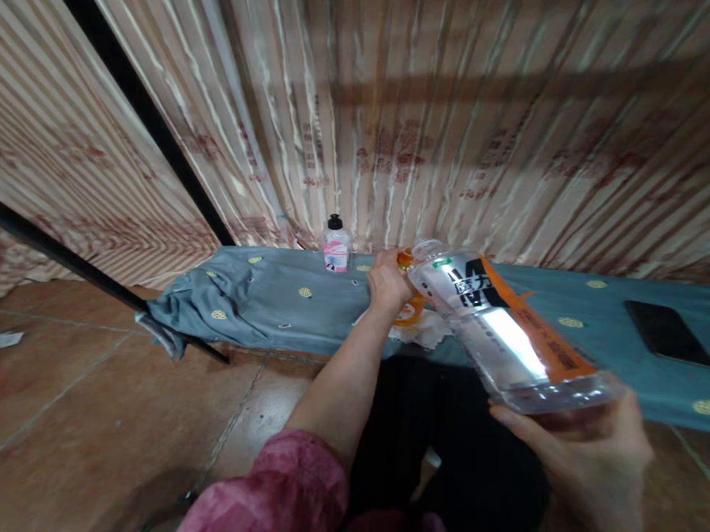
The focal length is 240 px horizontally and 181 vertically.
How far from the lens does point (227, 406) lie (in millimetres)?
697

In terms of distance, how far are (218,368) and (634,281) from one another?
126.3cm

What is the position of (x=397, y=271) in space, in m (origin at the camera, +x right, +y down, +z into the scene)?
(0.059, 0.011, 0.339)

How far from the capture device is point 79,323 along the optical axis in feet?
3.268

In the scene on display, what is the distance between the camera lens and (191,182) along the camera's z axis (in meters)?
0.544

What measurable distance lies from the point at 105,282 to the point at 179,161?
36.3 centimetres

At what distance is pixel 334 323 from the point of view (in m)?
0.480

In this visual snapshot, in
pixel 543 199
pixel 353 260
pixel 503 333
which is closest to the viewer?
pixel 503 333

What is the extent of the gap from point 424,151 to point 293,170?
0.451 m

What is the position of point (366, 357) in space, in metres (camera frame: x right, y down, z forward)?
(0.012, 0.141, 0.272)

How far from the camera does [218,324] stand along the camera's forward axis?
0.466 m

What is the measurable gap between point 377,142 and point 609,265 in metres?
1.093

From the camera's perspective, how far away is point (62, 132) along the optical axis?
34.75 inches

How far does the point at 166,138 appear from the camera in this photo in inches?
18.46

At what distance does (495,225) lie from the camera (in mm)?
934

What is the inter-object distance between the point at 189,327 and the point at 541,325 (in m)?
0.576

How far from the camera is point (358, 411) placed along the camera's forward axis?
23.4 cm

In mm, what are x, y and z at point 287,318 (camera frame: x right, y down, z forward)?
(-143, 147, 484)

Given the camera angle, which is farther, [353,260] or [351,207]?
[351,207]

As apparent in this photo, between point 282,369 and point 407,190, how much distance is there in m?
0.940

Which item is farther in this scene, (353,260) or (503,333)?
(353,260)

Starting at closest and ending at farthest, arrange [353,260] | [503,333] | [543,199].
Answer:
[503,333], [353,260], [543,199]

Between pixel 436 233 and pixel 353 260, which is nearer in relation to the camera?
pixel 353 260
